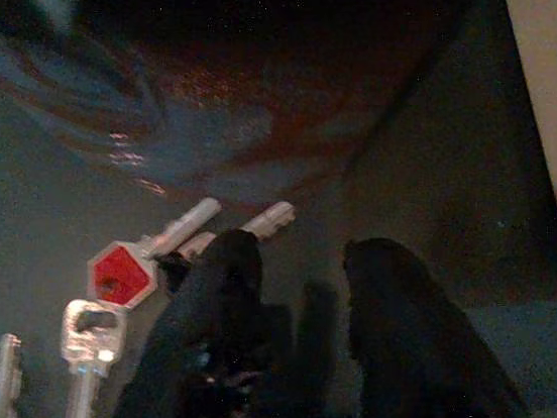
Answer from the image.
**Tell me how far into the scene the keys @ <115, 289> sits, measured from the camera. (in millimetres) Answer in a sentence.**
Its depth is about 128 millimetres.

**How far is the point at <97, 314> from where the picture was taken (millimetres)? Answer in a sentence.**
Its depth is about 125 millimetres.

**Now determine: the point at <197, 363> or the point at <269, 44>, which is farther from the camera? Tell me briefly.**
the point at <269, 44>

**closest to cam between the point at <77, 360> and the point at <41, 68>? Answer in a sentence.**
The point at <77, 360> is in front.

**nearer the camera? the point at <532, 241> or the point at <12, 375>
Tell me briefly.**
Closer: the point at <12, 375>

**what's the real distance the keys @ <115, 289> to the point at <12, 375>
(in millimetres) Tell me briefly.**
About 37 millimetres, straight-line.

